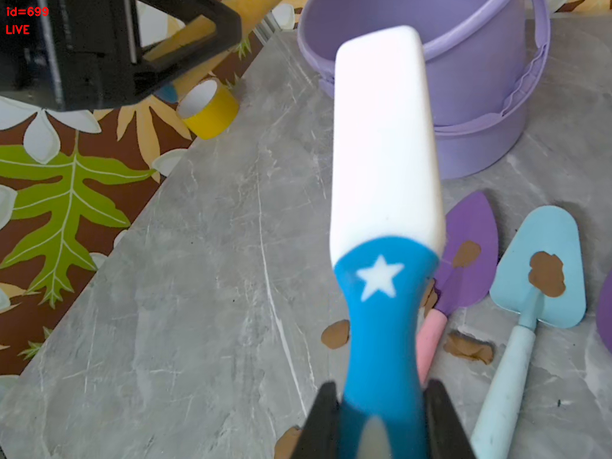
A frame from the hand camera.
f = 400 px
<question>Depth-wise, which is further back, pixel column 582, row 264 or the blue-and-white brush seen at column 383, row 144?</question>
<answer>Pixel column 582, row 264</answer>
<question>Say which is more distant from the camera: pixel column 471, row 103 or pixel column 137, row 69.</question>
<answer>Pixel column 471, row 103</answer>
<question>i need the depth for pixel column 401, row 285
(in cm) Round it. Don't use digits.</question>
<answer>Ten centimetres</answer>
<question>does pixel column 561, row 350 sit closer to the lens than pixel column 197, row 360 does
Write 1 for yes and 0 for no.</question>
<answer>1</answer>
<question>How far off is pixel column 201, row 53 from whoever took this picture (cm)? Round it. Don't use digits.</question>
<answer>Twenty-one centimetres</answer>
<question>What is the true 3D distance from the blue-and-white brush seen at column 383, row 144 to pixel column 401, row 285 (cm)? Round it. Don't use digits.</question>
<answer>Four centimetres</answer>
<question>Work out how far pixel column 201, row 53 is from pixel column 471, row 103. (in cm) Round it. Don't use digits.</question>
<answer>Twenty-one centimetres</answer>
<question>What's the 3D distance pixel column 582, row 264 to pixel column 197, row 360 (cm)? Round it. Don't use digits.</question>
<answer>Forty centimetres</answer>
